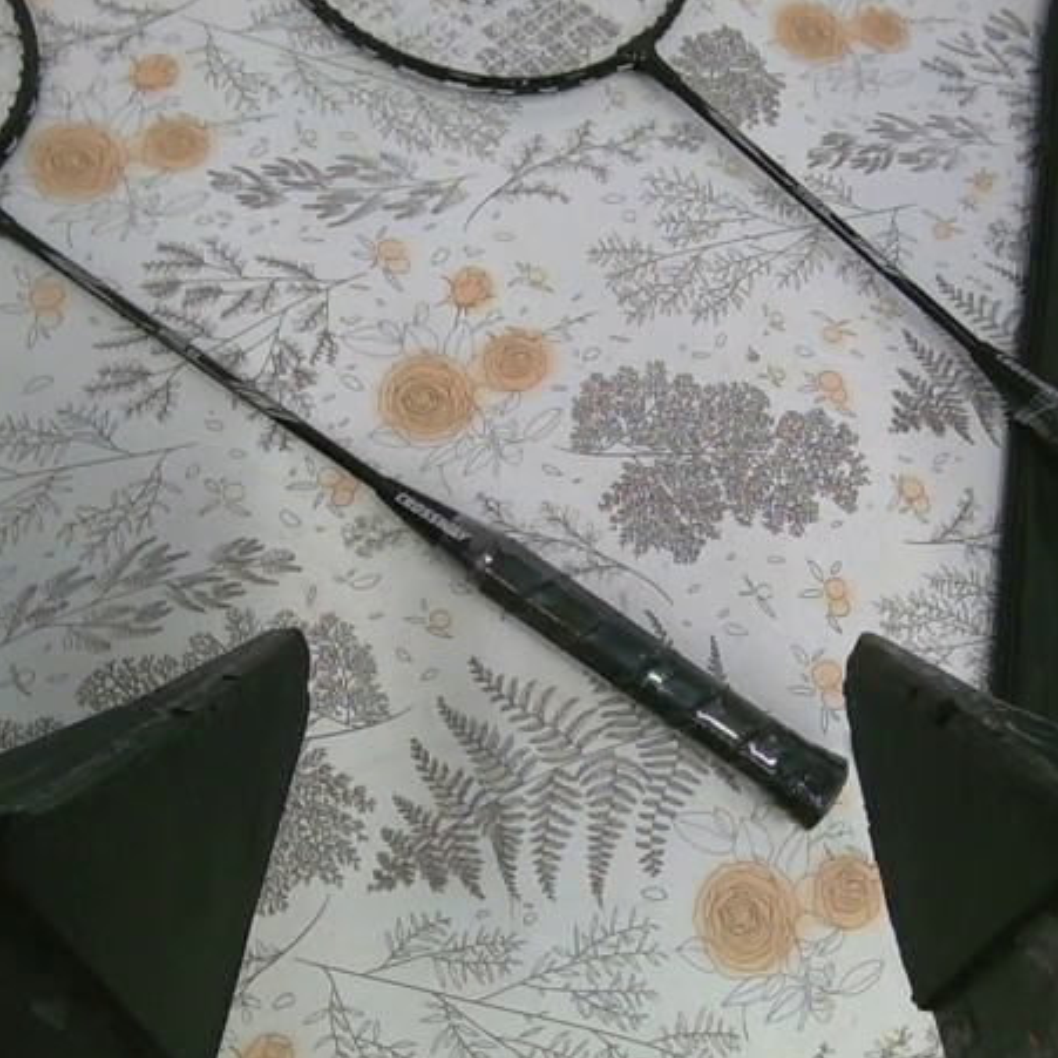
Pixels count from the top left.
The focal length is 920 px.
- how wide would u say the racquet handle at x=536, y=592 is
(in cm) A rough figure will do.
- 2 centimeters or so.
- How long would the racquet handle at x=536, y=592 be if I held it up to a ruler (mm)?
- close to 196 millimeters
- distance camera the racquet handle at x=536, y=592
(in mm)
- Roughly 339 millimeters.
